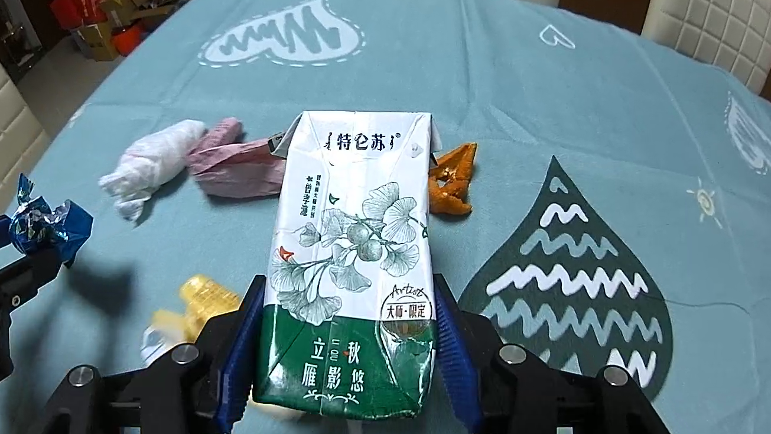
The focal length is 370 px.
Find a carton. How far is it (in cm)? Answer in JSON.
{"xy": [349, 316], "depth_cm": 9.6}
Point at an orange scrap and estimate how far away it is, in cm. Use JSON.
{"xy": [454, 167], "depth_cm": 21.2}
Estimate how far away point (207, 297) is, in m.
0.165
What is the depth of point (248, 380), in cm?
8.4
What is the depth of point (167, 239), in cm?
20.8
